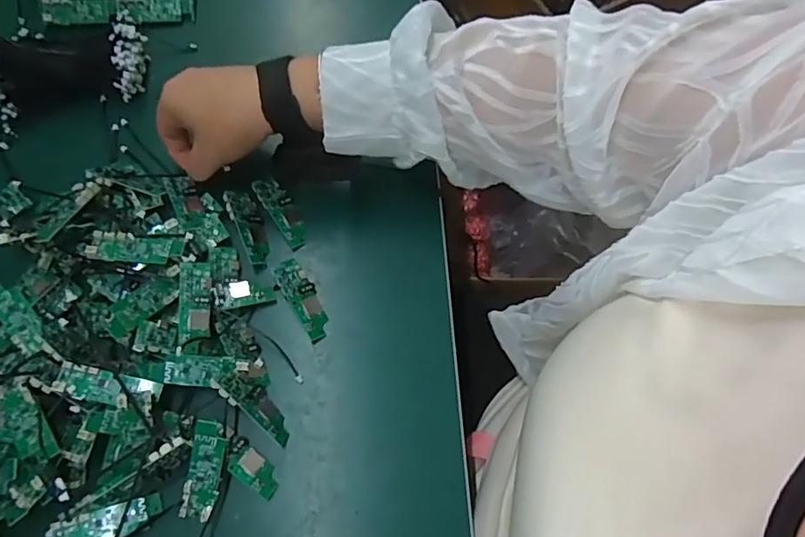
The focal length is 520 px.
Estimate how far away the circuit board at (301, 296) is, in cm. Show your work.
Edge pixels: (278, 265), (324, 337)
Physical size ≈ 7.0 cm
Size in pixels = √((324 − 278)² + (337 − 265)²) = 85 px
Depth = focal length × physical size ÷ size in pixels = 520 × 7.0 ÷ 85 = 42.8 cm
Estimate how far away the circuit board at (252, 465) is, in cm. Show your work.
Edge pixels: (229, 448), (276, 491)
Physical size ≈ 4.6 cm
Size in pixels = √((276 − 229)² + (491 − 448)²) = 64 px
Depth = focal length × physical size ÷ size in pixels = 520 × 4.6 ÷ 64 = 37.4 cm
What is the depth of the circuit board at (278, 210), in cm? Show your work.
Edge pixels: (258, 180), (303, 246)
Physical size ≈ 6.8 cm
Size in pixels = √((303 − 258)² + (246 − 180)²) = 80 px
Depth = focal length × physical size ÷ size in pixels = 520 × 6.8 ÷ 80 = 44.2 cm
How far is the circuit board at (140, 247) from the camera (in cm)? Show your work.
Edge pixels: (83, 247), (183, 254)
Physical size ≈ 7.9 cm
Size in pixels = √((183 − 83)² + (254 − 247)²) = 100 px
Depth = focal length × physical size ÷ size in pixels = 520 × 7.9 ÷ 100 = 41.1 cm
